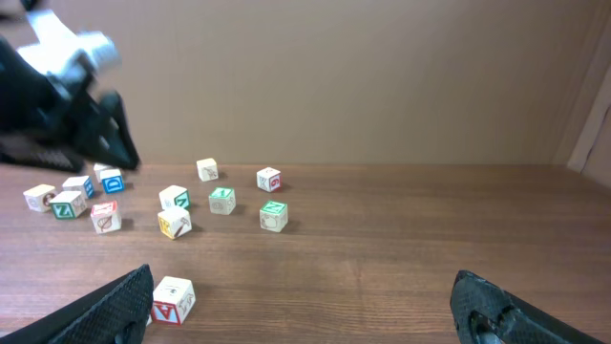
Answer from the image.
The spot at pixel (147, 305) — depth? 9.3 cm
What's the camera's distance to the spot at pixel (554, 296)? 32.5 cm
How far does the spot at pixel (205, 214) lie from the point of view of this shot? 47.0 cm
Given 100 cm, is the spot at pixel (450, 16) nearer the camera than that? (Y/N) Y
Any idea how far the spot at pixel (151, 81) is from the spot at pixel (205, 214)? 28.8 cm
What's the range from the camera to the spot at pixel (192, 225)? 44.4 cm
